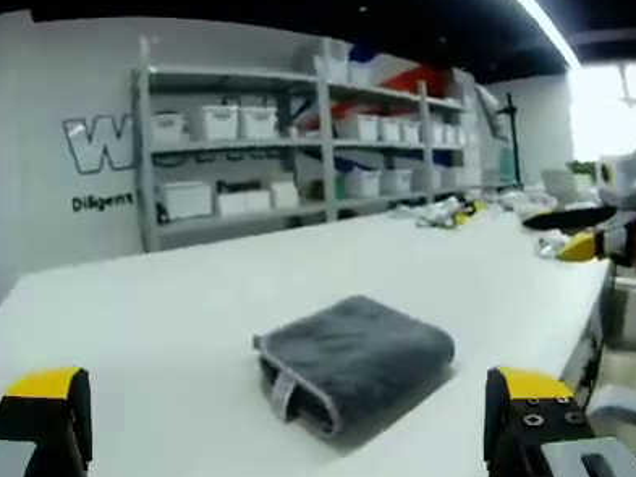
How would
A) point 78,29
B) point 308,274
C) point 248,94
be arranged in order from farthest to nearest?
point 248,94 > point 78,29 > point 308,274

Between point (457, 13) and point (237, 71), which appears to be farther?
point (457, 13)

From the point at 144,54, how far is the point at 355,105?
2.67 m

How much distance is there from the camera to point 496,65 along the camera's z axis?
4.97 metres

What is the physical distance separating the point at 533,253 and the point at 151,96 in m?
3.05

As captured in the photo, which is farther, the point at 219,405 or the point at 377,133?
the point at 377,133

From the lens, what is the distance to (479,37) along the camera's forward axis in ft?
12.91

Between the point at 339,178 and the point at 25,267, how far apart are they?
10.954 ft

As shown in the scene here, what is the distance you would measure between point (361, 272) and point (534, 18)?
12.558 feet

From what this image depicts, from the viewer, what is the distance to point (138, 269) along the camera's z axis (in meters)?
0.94

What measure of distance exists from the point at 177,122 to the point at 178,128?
0.177ft

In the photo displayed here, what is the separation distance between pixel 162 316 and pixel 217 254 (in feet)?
1.69

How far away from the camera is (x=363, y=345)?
366 millimetres

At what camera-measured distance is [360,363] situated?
32.8cm

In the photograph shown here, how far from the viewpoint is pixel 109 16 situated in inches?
90.09

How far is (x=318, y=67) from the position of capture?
281.5 cm

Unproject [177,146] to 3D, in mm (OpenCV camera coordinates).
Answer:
(-1002, -659, 2247)

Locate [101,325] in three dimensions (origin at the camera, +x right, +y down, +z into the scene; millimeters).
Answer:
(-399, 169, 533)

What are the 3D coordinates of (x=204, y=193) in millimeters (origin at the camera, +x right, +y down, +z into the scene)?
(-923, -369, 2683)

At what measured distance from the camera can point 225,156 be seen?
10.440ft

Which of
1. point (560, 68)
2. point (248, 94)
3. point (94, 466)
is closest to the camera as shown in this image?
point (94, 466)

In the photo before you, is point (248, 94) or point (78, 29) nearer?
point (78, 29)

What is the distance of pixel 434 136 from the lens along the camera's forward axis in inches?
163.32
